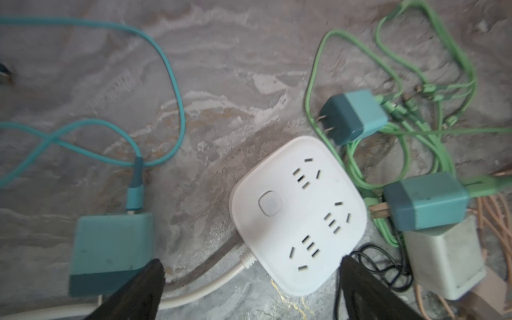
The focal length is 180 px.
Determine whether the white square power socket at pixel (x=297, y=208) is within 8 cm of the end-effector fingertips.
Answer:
Yes.
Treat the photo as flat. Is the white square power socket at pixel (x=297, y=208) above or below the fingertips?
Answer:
Above.
